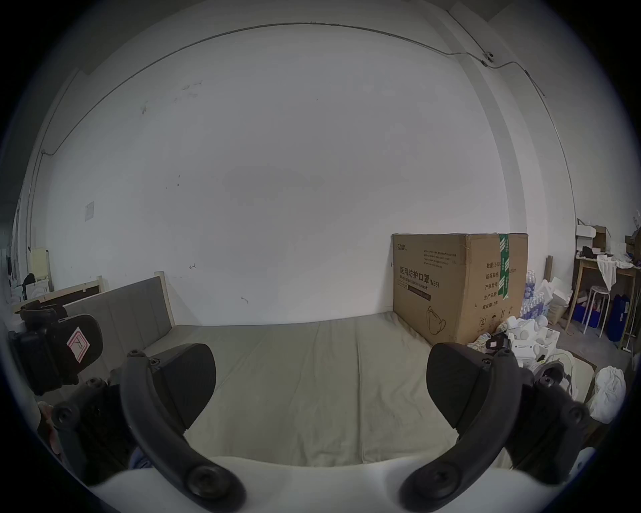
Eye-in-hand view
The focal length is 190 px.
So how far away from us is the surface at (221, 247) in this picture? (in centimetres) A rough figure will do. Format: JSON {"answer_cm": 103}
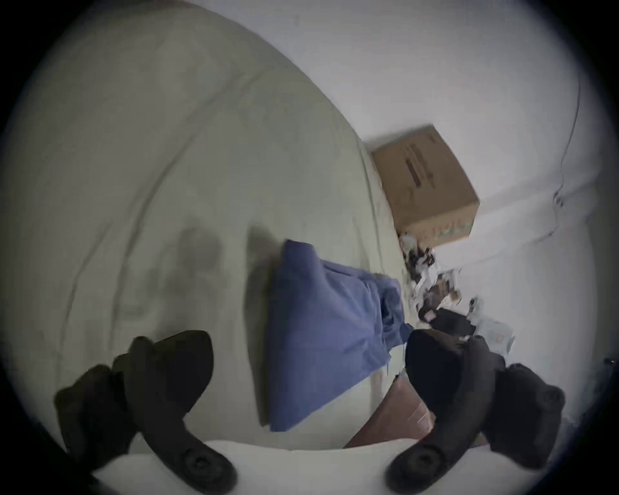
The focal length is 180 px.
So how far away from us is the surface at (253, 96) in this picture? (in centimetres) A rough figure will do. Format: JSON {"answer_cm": 22}
